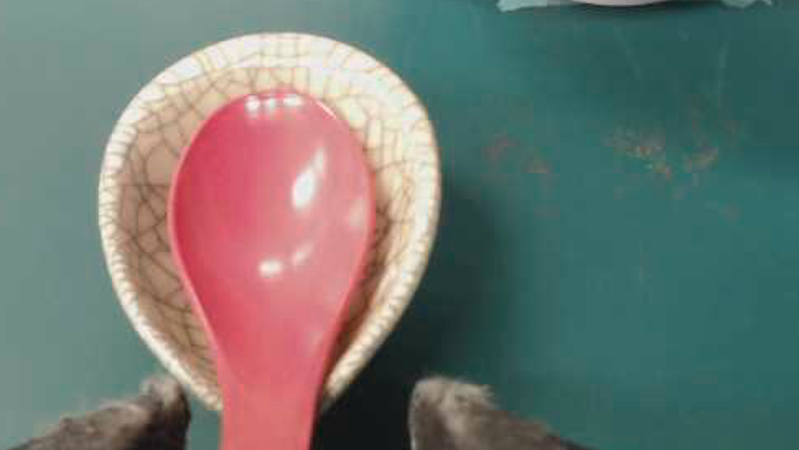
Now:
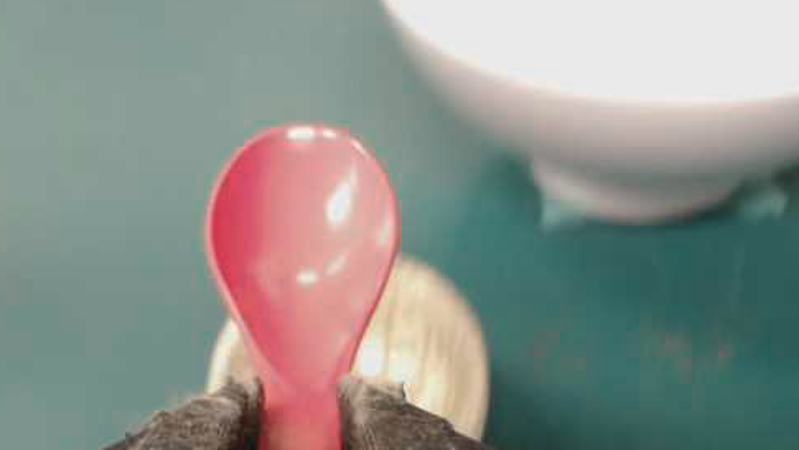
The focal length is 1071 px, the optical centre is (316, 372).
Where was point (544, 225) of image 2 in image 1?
[501, 4]
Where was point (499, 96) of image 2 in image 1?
out of view
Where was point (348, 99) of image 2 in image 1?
out of view
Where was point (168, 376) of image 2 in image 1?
[54, 182]
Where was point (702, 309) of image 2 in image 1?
[682, 108]
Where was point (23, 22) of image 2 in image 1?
out of view
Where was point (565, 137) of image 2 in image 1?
out of view
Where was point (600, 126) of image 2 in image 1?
out of view
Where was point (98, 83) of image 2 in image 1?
out of view
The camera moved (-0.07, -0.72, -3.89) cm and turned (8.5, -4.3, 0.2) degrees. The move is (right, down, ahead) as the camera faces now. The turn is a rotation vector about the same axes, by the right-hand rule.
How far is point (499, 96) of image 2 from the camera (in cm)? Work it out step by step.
Match in image 1: out of view, so can't triangulate
Estimated depth: about 24.5 cm
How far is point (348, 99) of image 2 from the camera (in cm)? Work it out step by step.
Match in image 1: out of view, so can't triangulate
Estimated depth: about 35.0 cm
